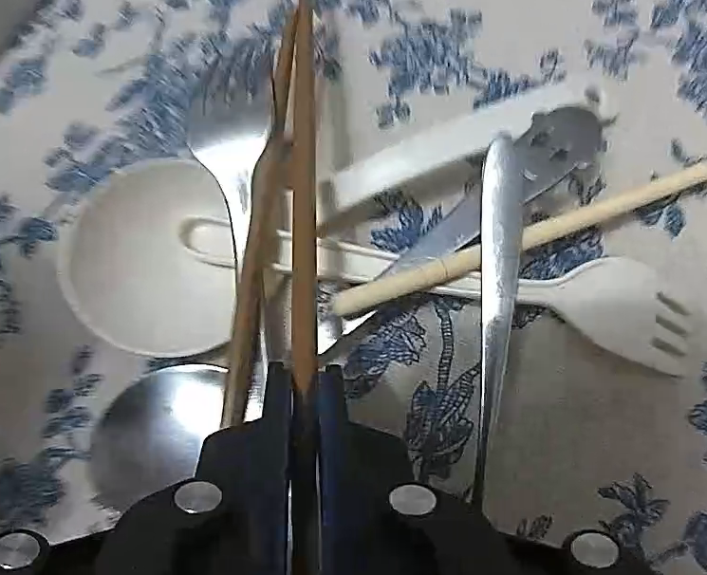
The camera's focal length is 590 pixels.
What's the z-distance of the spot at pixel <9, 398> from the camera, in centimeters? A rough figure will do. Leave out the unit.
16

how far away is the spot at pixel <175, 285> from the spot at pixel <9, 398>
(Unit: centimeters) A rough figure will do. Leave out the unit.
7

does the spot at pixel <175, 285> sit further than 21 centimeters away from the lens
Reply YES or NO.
NO

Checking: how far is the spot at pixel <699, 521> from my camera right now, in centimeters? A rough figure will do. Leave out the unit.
12

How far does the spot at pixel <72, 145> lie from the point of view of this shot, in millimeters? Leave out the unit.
198

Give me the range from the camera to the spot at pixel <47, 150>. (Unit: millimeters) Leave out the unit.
199

